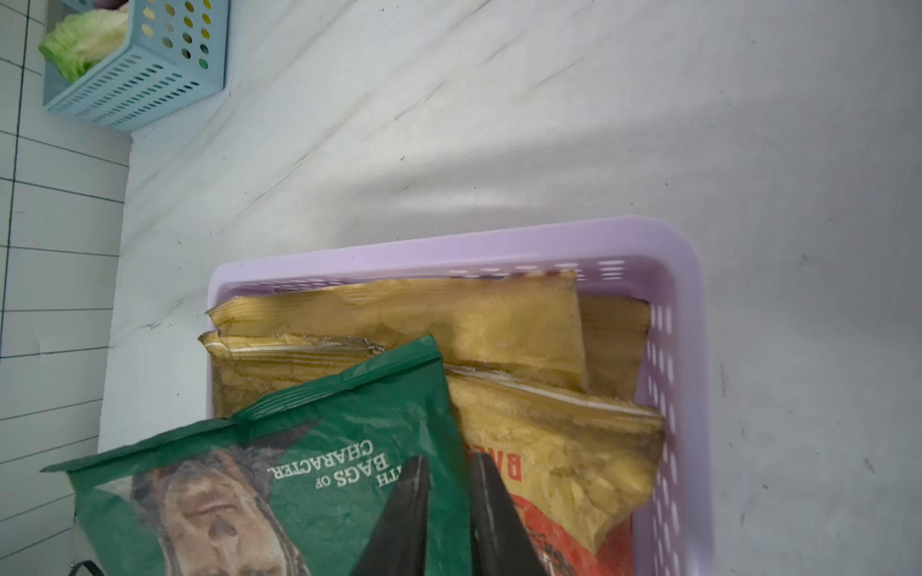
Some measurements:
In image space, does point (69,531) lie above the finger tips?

No.

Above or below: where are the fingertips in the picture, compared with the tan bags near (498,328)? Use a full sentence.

The fingertips appear below the tan bags near (498,328) in the picture.

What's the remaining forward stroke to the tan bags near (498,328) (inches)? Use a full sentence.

The remaining forward travel before the fingers are even with the tan bags near (498,328) is 1.9 inches.

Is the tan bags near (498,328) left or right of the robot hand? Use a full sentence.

Measured against the claw, the tan bags near (498,328) lies right.

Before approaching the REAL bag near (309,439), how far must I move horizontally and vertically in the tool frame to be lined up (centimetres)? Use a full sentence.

To center the REAL bag near (309,439) on the tool axis, the gripper moves 6.1 centimetres to the left and 2.8 centimetres down.

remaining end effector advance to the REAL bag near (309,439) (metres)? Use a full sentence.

The approach depth from the fingertips to the REAL bag near (309,439) is about 0.034 metres.

